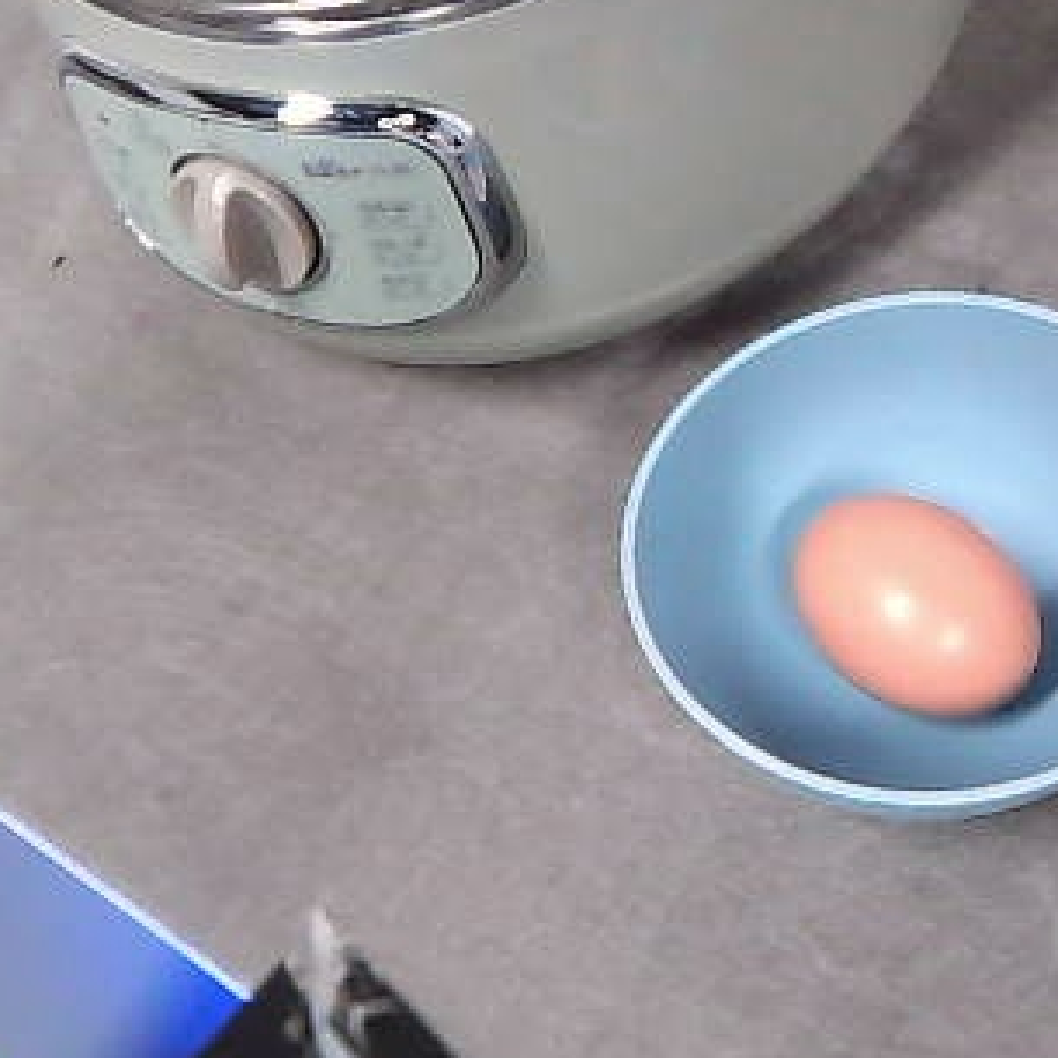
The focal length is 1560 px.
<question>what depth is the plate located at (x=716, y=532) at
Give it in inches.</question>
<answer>14.5 inches or so.</answer>
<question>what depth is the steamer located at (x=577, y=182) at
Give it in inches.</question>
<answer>13.9 inches or so.</answer>
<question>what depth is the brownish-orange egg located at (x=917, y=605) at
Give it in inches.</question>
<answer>13.4 inches or so.</answer>
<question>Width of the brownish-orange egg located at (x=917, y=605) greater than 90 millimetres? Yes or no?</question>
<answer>No</answer>
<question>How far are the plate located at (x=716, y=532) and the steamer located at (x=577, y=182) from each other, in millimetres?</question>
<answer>Best guess: 86 millimetres.</answer>
